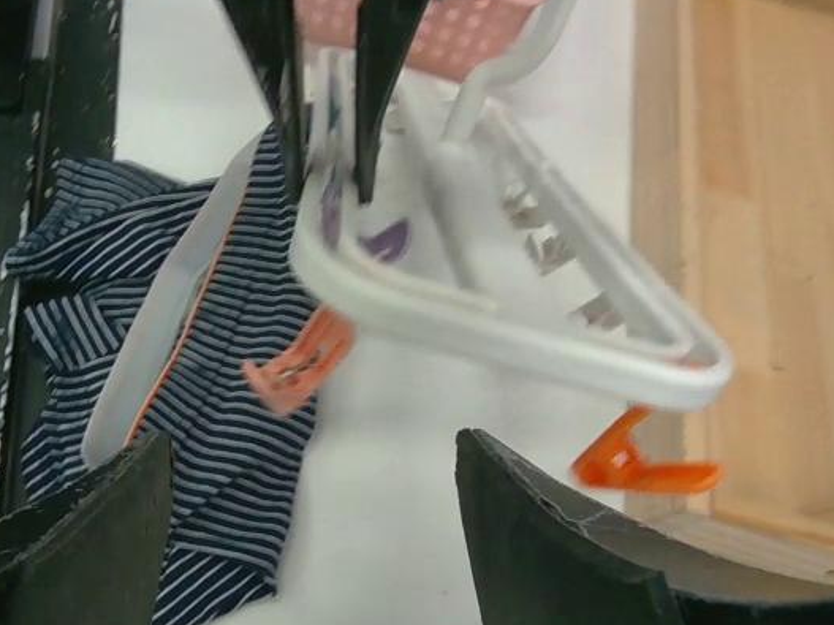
<question>If the underwear near (102, 242) were moved to the opposite side of the gripper, would it then be to the left of the gripper from the camera's view?</question>
<answer>no</answer>
<question>If this photo is mirrored horizontally, which side of the underwear near (102, 242) will the orange clip near (689, 480) be on, left or right?</question>
<answer>left</answer>
<question>Seen through the front of a slide of this image, which side holds the orange clip near (689, 480), right or left?</question>
<answer>right</answer>
<question>A curtain is raised over the photo from its bottom edge. Which of the underwear near (102, 242) or the orange clip near (689, 480) gets covered first?</question>
<answer>the orange clip</answer>
